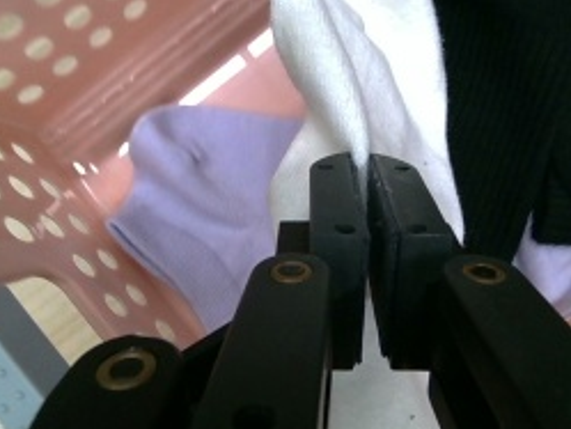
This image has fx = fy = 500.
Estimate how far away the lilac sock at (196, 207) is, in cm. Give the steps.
True span ≈ 6.6 cm
Endpoints: (180, 290), (217, 108)
Apparent span = √((217 - 180)² + (290 - 108)²) = 186 px
Depth = focal length × true span / apparent span = 500 × 6.6 / 186 = 17.7 cm
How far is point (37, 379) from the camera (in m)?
0.103
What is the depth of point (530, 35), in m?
0.162
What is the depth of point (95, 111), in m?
0.184
